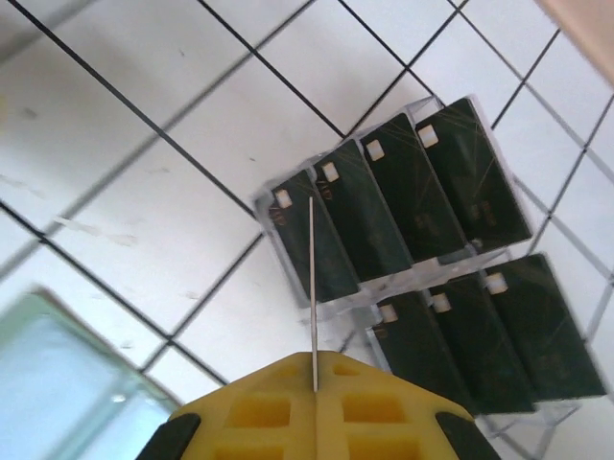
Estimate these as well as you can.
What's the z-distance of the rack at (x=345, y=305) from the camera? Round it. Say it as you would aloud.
Twenty-nine centimetres
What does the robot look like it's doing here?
It seems to be handling the flat dark pieces, maybe picking one up or putting one in place.
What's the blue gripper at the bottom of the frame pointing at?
The gripper is yellow, not blue.
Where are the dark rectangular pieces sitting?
In clear plastic holders on the white tiles
